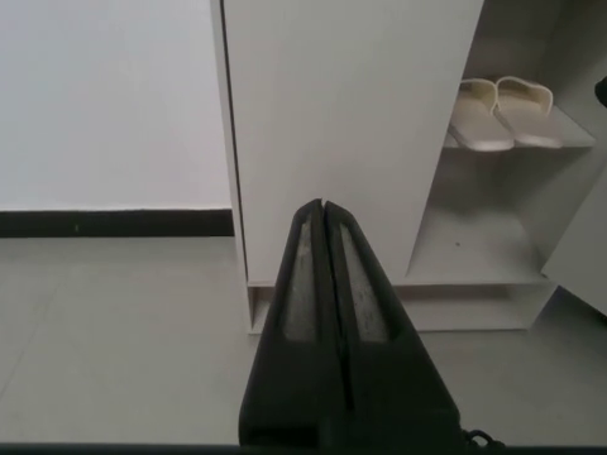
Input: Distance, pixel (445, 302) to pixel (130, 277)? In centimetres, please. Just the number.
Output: 56.3
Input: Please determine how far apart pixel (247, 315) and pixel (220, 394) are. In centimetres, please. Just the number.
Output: 12.0
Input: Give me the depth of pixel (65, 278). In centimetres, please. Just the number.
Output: 74.4
